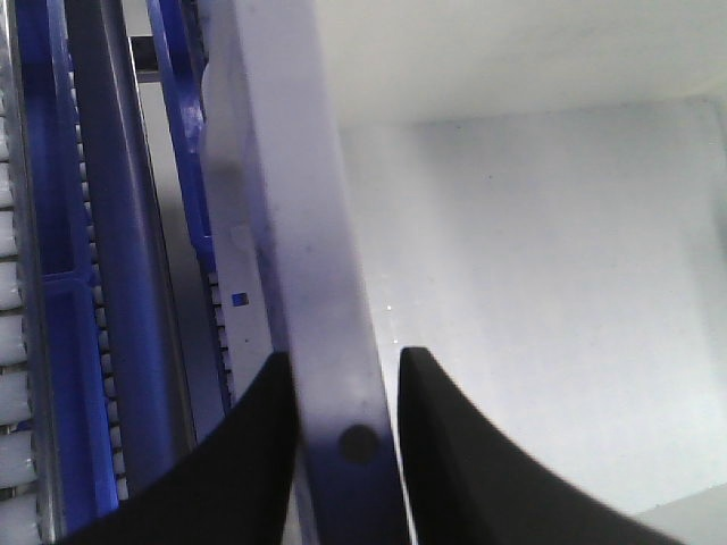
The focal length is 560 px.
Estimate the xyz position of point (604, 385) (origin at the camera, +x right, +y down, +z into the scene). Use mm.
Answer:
(157, 84, 345)

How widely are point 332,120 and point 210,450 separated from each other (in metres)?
0.060

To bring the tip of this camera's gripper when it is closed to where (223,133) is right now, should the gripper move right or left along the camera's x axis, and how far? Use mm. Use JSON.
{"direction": "left", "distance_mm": 43}

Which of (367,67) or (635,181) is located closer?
(367,67)

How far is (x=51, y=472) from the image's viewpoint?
0.303 metres

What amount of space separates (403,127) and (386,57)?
0.262 ft

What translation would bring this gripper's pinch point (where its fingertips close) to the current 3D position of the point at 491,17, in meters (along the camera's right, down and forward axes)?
(0.063, -0.134, 0.130)

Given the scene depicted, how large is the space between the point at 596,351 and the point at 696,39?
0.190 m

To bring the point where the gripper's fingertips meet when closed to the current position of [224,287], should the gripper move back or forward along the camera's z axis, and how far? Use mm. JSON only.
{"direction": "forward", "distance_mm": 104}

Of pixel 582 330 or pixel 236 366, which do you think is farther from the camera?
pixel 582 330

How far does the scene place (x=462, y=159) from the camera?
13.83 inches

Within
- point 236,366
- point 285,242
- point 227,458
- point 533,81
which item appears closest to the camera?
point 227,458

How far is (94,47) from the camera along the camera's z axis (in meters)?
0.370

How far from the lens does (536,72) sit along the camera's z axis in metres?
0.309

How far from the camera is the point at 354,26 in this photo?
23.3 centimetres

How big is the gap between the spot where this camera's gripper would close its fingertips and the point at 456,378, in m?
0.217

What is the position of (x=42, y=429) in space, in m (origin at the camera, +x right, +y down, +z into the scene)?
(-0.167, 0.098, 0.305)

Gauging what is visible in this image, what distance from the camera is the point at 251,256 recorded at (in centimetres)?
22.3

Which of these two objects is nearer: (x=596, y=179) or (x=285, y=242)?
(x=285, y=242)

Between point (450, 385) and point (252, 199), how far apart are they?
0.051m

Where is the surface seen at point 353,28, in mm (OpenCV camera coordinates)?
(2, -93, 235)

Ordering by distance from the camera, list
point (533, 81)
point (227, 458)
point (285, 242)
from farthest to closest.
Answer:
1. point (533, 81)
2. point (285, 242)
3. point (227, 458)

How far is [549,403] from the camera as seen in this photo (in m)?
0.331

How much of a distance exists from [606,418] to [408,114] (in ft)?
0.720

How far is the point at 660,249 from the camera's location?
1.234 feet

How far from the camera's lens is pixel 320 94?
10.4 cm

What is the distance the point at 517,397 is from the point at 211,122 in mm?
238
